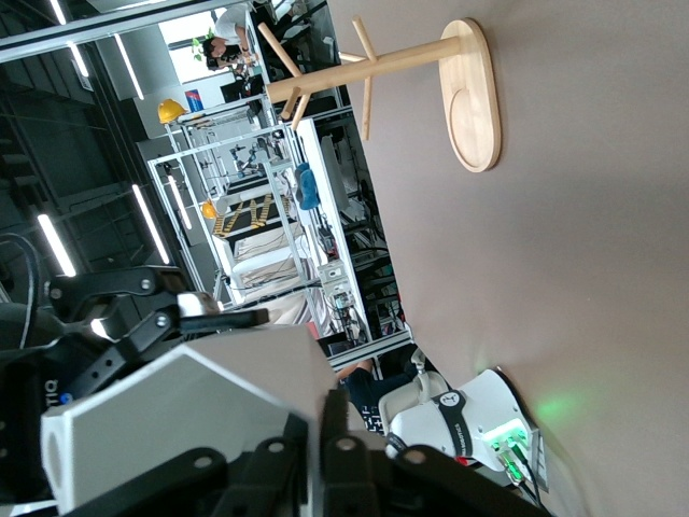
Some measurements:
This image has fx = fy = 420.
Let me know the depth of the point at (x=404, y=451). roughly 11.2 centimeters
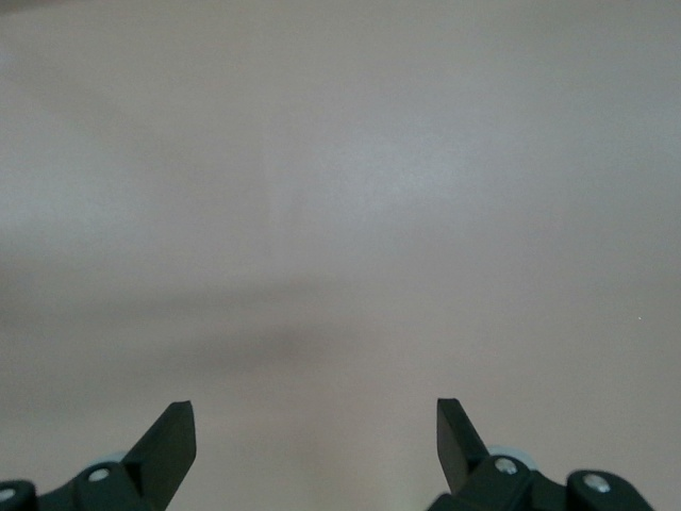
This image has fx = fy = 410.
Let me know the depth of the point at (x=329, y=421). roughly 66.6 centimeters
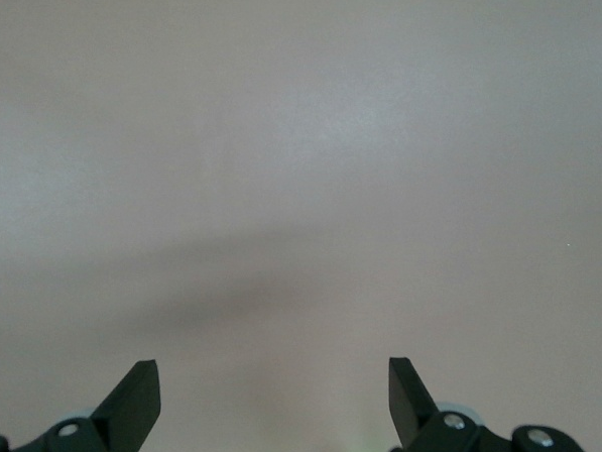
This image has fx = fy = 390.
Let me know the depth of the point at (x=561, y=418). roughly 68.6 centimeters
